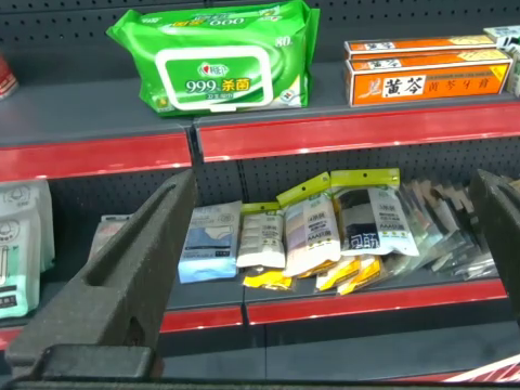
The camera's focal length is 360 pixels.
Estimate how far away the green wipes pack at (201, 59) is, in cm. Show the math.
Physical size ≈ 18.4 cm
Edges: (135, 64), (313, 53)
Apparent size = √((313 − 135)² + (64 − 53)²) = 178 px
Distance = focal length × physical size / apparent size = 360 × 18.4 / 178 = 37.2 cm
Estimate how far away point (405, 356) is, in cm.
100.8
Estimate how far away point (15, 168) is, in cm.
42.3
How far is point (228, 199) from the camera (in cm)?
87.8
